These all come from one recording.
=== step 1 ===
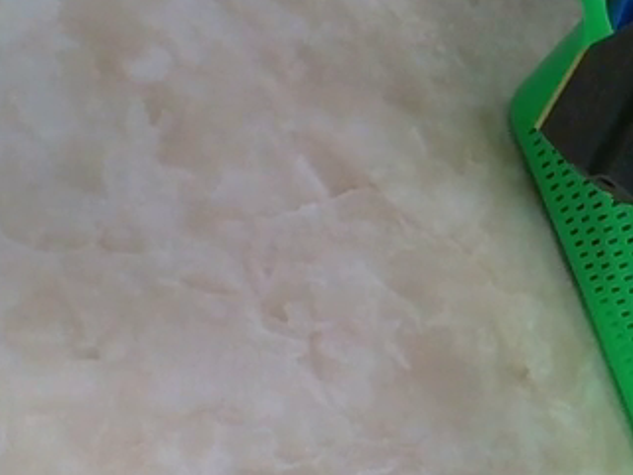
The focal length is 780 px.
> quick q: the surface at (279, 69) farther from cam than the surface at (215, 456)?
Yes
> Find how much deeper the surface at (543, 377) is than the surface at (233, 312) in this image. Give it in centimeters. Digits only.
9.8
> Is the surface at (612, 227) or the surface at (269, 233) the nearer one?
surface at (269, 233)
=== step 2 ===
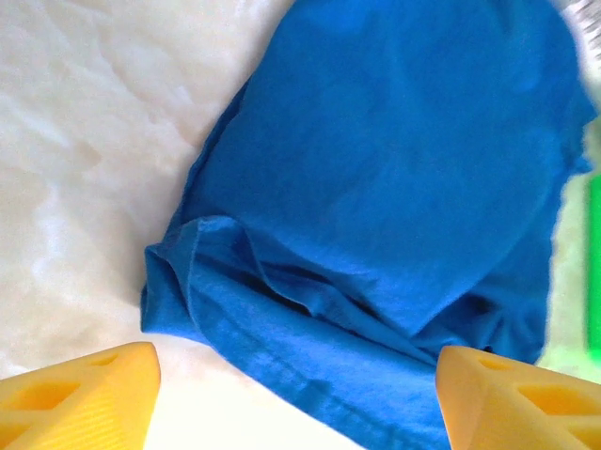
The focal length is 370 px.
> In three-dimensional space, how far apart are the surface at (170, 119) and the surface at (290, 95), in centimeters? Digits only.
7.2
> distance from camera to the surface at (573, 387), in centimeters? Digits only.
7.0
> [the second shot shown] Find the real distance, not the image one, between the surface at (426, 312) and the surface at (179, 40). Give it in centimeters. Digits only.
22.8
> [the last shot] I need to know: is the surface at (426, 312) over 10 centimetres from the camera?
Yes
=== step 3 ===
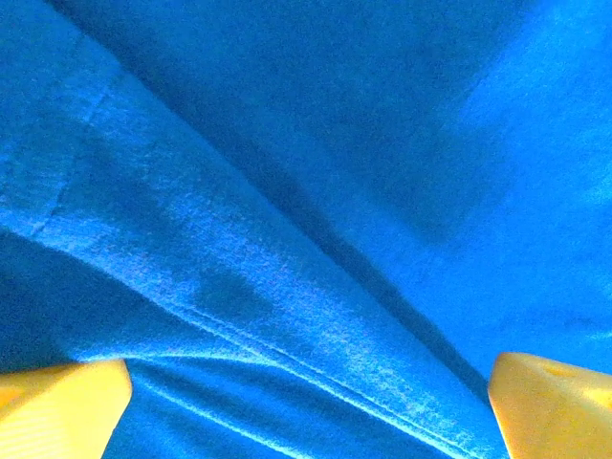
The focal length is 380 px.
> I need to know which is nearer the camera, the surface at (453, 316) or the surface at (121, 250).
surface at (121, 250)
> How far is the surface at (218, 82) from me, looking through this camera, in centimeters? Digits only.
8.1
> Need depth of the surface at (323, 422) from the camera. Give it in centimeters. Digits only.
11.6
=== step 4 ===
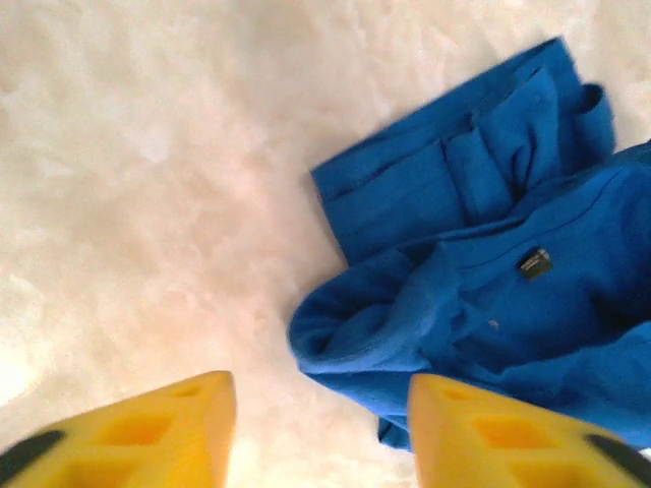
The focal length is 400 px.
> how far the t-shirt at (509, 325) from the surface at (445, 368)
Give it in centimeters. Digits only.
4.7
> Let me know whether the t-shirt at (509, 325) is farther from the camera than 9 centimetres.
Yes
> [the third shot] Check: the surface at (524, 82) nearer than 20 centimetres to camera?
Yes
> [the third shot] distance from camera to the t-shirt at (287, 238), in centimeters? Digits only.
9.1
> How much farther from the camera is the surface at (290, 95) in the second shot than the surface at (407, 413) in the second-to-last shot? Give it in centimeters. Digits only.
10.9
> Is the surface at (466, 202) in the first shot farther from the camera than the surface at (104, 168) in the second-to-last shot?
Yes
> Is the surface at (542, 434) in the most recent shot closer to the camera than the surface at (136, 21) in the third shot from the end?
Yes
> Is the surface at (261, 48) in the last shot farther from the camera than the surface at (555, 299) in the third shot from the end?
No
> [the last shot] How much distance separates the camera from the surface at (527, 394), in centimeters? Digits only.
20.4
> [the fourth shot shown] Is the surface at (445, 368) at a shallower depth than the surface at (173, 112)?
No
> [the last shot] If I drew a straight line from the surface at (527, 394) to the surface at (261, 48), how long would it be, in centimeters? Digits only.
21.5
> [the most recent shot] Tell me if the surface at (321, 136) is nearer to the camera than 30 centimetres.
Yes
